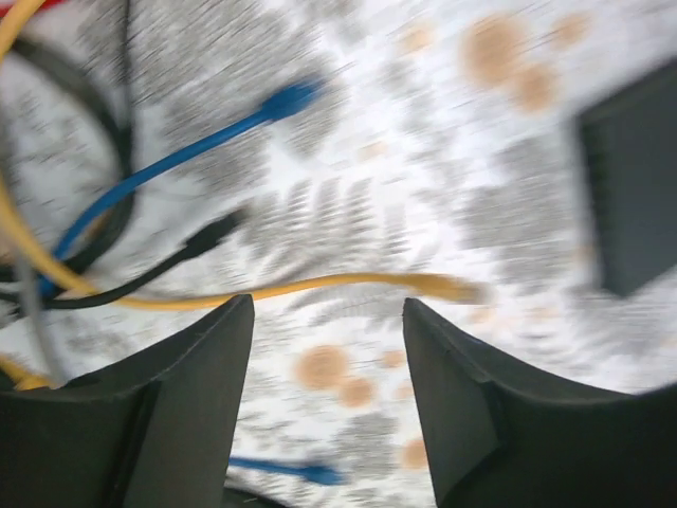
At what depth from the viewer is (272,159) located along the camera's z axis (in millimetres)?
235

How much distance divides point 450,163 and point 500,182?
4.3 cm

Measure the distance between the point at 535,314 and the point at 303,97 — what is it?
0.835ft

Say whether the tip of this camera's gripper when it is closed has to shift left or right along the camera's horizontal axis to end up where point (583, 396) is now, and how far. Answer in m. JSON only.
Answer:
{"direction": "right", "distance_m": 0.041}

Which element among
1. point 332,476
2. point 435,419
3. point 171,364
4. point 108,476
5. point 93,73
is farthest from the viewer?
point 332,476

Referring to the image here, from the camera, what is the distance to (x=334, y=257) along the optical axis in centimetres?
27.0

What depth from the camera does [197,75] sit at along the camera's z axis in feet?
0.69

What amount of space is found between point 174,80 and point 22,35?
2.56 inches

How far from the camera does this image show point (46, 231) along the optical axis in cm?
21.9

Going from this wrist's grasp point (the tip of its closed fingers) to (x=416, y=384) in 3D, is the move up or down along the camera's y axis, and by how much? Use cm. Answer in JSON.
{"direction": "down", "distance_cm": 2.2}

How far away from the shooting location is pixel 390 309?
0.30 m

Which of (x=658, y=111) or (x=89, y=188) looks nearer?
(x=89, y=188)

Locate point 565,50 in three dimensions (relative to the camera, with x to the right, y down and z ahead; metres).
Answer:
(0.147, -0.129, 0.255)

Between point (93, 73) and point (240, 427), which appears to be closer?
point (93, 73)

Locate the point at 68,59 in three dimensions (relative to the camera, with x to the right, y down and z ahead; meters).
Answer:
(-0.123, -0.093, 0.193)

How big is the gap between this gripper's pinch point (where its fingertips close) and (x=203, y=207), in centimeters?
12.1

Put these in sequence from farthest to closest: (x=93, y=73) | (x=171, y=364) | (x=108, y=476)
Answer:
(x=93, y=73) > (x=171, y=364) > (x=108, y=476)

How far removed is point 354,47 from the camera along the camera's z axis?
22.4 centimetres

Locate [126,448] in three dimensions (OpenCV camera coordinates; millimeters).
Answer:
(-30, 28, 61)

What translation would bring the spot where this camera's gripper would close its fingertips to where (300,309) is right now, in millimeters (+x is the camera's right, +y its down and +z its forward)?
(-18, 17, 129)

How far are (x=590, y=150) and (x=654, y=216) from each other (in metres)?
0.07

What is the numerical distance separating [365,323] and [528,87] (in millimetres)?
187

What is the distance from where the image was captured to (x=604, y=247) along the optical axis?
1.034ft

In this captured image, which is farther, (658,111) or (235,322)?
(658,111)

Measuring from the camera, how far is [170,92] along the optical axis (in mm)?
209

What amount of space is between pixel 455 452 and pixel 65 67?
0.744ft

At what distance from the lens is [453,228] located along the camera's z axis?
0.28m
